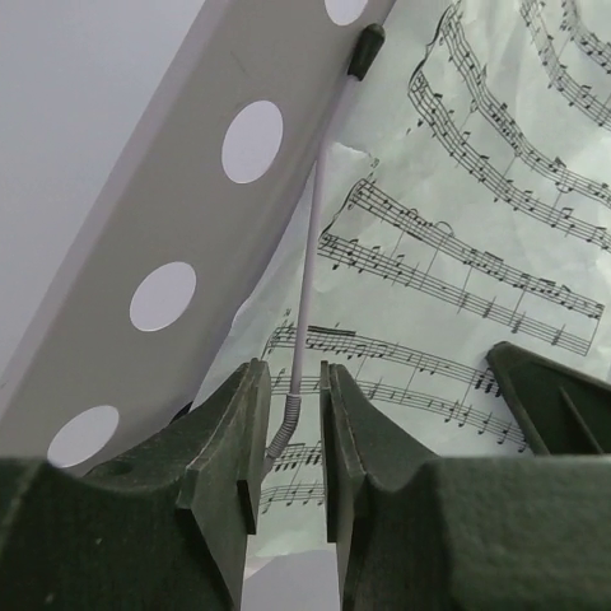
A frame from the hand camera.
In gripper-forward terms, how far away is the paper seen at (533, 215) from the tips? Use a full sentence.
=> For the fingertips to be even with the paper, the arm must advance 9.8 centimeters.
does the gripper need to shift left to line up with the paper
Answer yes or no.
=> no
